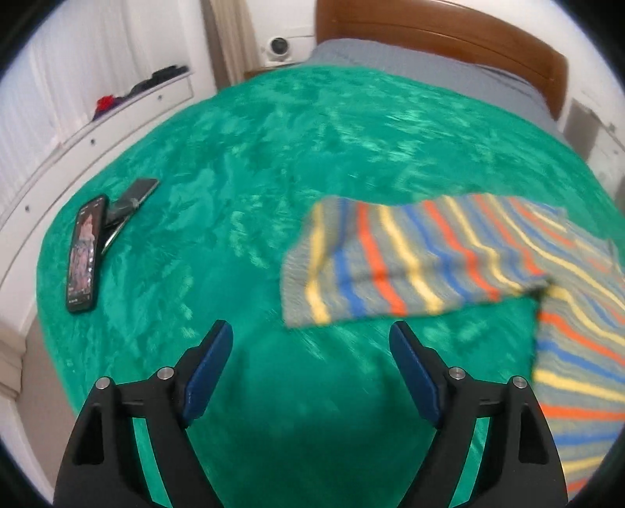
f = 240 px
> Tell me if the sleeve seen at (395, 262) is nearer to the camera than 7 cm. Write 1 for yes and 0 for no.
0
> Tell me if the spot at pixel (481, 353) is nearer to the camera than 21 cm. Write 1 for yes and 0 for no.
1
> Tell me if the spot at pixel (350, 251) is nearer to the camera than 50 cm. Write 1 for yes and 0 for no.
1
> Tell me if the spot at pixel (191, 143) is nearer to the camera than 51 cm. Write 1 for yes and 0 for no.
1
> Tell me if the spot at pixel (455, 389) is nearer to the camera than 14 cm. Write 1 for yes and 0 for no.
1
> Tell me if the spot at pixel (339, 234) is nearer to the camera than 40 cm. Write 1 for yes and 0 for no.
1
